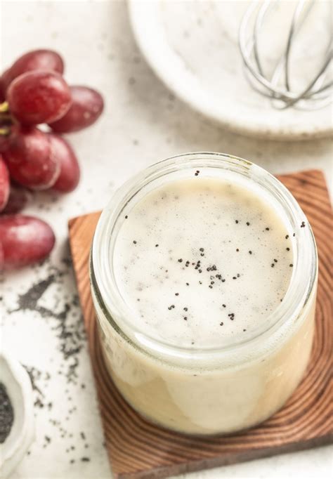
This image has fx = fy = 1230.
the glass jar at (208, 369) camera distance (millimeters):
413
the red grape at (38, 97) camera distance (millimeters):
493
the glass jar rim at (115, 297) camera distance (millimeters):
419
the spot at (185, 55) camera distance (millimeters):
554
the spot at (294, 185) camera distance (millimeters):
505
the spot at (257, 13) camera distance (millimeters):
550
